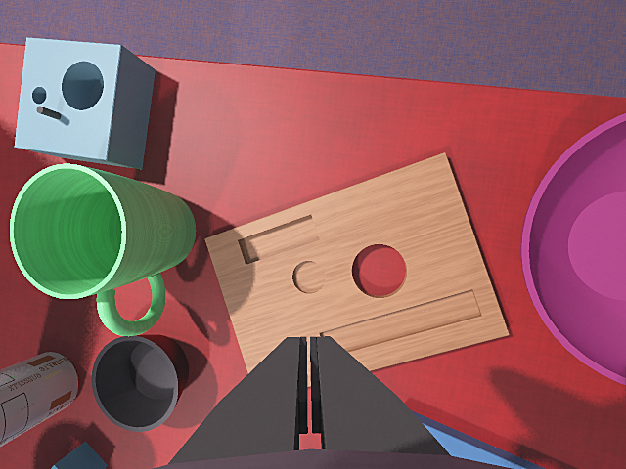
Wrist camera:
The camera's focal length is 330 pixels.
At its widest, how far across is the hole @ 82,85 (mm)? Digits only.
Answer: 36
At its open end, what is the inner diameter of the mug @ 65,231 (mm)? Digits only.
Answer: 74
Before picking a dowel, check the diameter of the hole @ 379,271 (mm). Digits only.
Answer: 40
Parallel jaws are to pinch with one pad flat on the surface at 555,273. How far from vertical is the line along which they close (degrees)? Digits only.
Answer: 34
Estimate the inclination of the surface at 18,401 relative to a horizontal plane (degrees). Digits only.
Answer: 90
